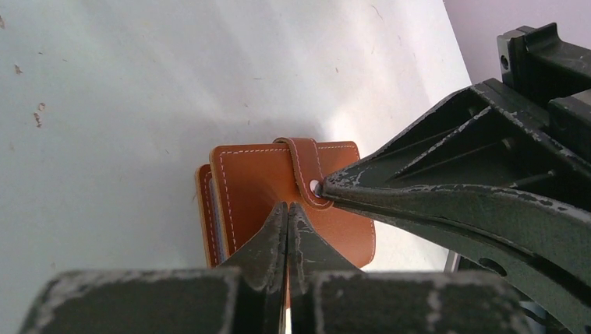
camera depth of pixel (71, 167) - 11.1 centimetres
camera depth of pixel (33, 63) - 10.8 centimetres
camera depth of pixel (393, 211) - 13.6 centimetres
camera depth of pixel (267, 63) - 18.7 centimetres
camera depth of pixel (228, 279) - 3.3 centimetres
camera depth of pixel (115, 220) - 11.9 centimetres
